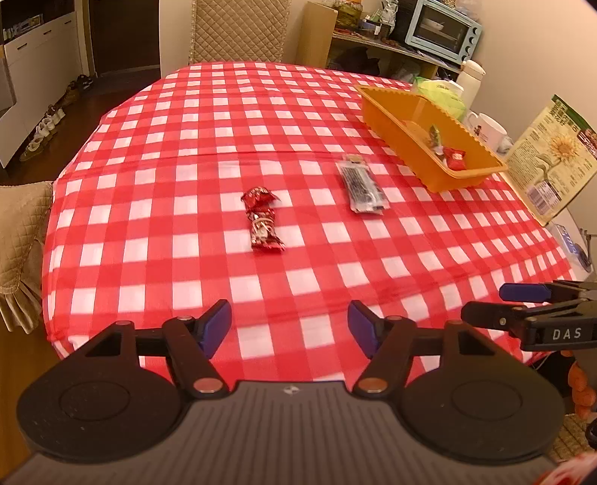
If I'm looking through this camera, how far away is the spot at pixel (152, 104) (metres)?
about 0.436 metres
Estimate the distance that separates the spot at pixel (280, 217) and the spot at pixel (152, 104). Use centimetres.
about 36.9 centimetres
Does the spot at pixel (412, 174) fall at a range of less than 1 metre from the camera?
yes
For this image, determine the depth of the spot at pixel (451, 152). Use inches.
about 18.1 inches
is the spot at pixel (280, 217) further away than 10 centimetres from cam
yes
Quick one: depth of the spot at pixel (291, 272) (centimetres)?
about 27.8 centimetres
